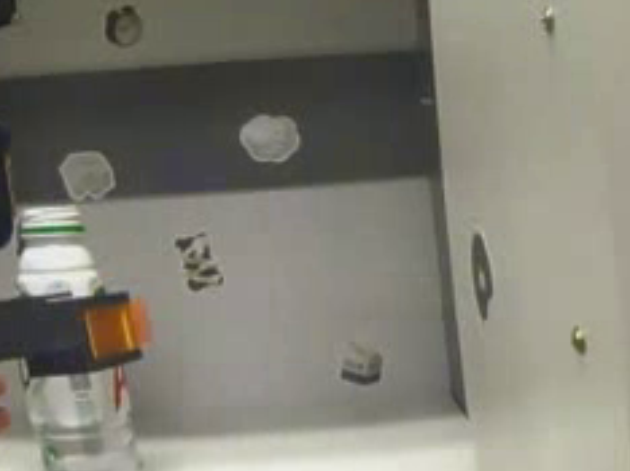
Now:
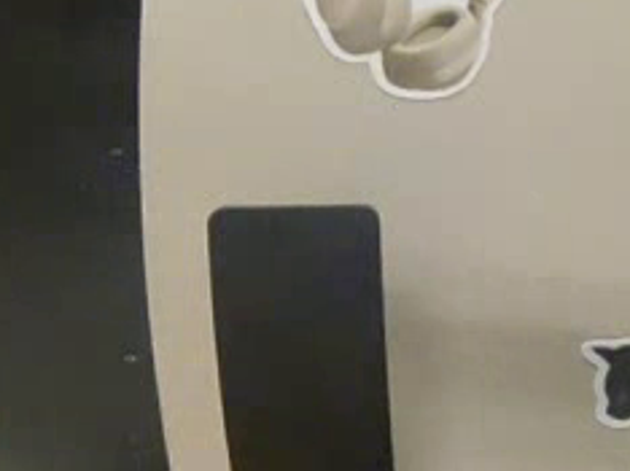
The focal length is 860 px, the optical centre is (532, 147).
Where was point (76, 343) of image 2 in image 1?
out of view
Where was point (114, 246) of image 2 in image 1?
out of view
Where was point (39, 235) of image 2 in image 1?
out of view
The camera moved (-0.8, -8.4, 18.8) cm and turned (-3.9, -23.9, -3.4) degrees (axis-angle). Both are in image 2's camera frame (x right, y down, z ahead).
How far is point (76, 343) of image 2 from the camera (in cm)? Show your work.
Match in image 1: out of view, so can't triangulate
Depth ≈ 50.0 cm
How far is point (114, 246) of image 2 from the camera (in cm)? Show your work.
Match in image 1: out of view, so can't triangulate
Depth ≈ 55.0 cm
